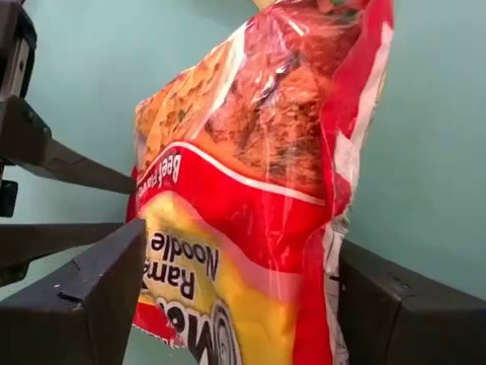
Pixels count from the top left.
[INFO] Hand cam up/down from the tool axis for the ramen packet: up
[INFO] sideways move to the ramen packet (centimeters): 0.6 to the left
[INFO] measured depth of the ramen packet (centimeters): 9.6
